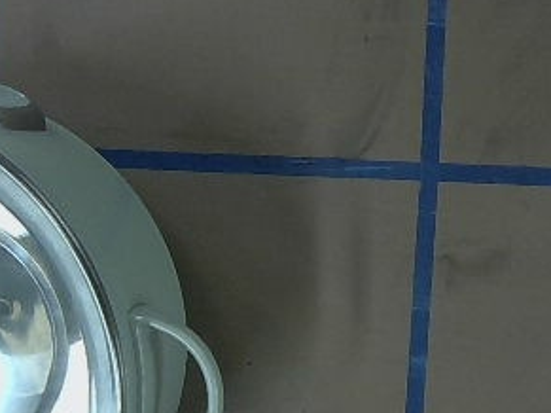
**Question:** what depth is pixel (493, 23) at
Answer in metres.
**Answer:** Approximately 0.451 metres.

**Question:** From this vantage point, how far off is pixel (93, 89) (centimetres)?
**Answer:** Somewhere near 47.5 centimetres.

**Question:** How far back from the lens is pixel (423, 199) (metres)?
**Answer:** I'd say 0.461 metres.

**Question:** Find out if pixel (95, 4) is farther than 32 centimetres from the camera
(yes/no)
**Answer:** yes

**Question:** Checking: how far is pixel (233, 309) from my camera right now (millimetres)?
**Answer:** That's 476 millimetres.

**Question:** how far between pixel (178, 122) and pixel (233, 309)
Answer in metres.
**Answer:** Around 0.104 metres.

